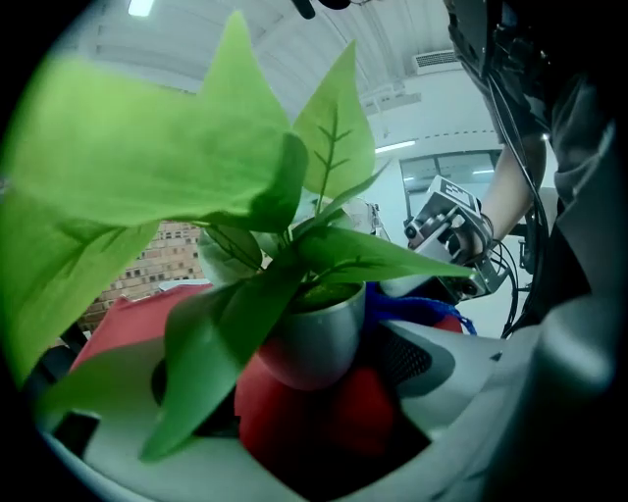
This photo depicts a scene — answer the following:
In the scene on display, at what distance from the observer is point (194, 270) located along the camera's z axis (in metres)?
1.309

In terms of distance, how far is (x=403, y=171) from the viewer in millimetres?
4349

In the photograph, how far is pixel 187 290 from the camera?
15.76 inches
